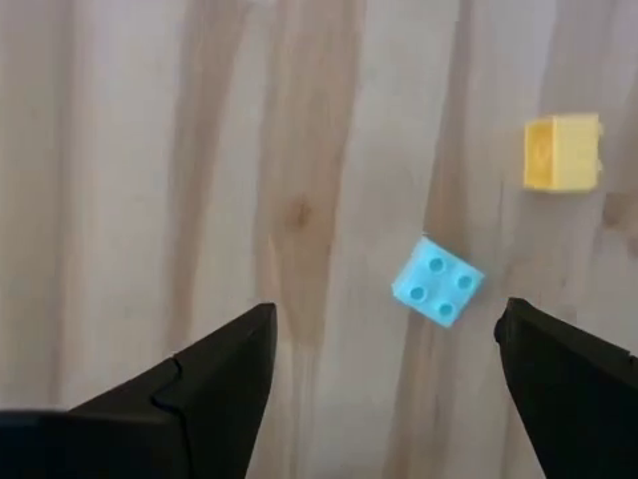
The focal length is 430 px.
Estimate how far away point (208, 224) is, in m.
0.22
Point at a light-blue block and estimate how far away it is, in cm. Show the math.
Location: (437, 282)
Opposite edges: (406, 265), (467, 303)
Span in the image = √((467 − 406)² + (303 − 265)²) = 72 px
True span ≈ 3.4 cm
Depth = focal length × true span / span in the image = 430 × 3.4 / 72 = 20.3 cm
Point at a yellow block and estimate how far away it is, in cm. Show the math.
Location: (562, 149)
Opposite edges: (562, 115), (562, 192)
Span in the image = 192 − 115 = 77 px
True span ≈ 3.3 cm
Depth = focal length × true span / span in the image = 430 × 3.3 / 77 = 18.4 cm
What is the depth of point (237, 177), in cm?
21.8
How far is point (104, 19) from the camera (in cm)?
20.5
